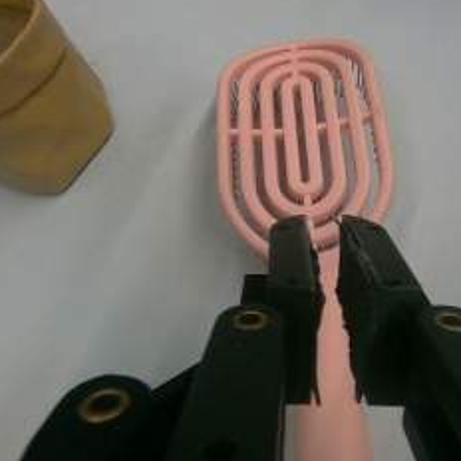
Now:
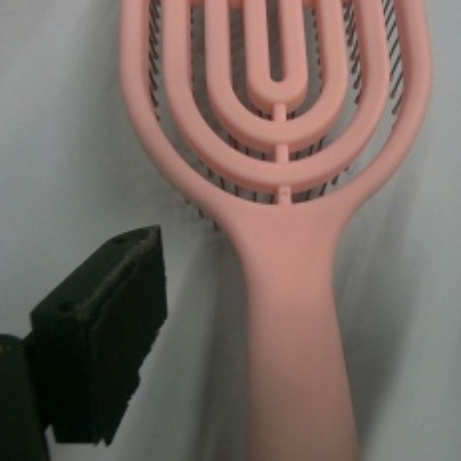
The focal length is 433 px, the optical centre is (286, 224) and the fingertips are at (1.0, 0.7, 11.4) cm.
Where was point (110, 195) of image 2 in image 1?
[210, 255]
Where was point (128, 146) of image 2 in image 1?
[219, 224]
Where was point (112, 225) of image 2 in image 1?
[213, 274]
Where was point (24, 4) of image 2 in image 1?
[157, 143]
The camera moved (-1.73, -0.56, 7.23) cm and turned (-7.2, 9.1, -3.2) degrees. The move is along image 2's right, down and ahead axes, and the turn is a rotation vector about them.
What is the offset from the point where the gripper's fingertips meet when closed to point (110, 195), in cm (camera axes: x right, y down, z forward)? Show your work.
In image 1: (210, 255)
Lens distortion: small
Without the rotation = (210, 255) rotated by (7.2, -9.1, 3.2) degrees = (136, 194)
Shift in x = 136 - 110 = 26 px
Pixels from centre = 136 - 286 = -150 px
Depth = (focal length * move right - pixels from centre * move ahead) / shift = (433 * (-1.73) - (-150) * 7.23) / 26 = (-749.09 - (-1084.5)) / 26 = 335.41 / 26 = 12.9 cm
Right of the camera = (x - centre x) * depth / focal length = (110 - 286) * 12.9 / 433 = -5.2 cm
Down from the camera = (y - centre y) * depth / focal length = (195 - 224) * 12.9 / 433 = -0.9 cm
Offset = (right, down, depth) - fingertips = (-5.2, -0.9, 12.9) - (1.0, 0.7, 11.4) = (-6.2, -1.6, 1.5) cm
Would closing now pinch that exact spot? no
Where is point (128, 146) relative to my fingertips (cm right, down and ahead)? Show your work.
In image 1: (219, 224)
Lens distortion: small
Without the rotation = (219, 224) rotated by (7.2, -9.1, 3.2) degrees = (147, 162)
Shift in x = 147 - 128 = 19 px
Pixels from centre = 147 - 286 = -139 px
Depth = (focal length * move right - pixels from centre * move ahead) / shift = (433 * (-1.73) - (-139) * 7.23) / 19 = (-749.09 - (-1004.97)) / 19 = 255.88 / 19 = 13.5 cm
Right of the camera = (x - centre x) * depth / focal length = (128 - 286) * 13.5 / 433 = -4.9 cm
Down from the camera = (y - centre y) * depth / focal length = (146 - 224) * 13.5 / 433 = -2.4 cm
Offset = (right, down, depth) - fingertips = (-4.9, -2.4, 13.5) - (1.0, 0.7, 11.4) = (-5.9, -3.1, 2.1) cm
Would closing now pinch that exact spot? no
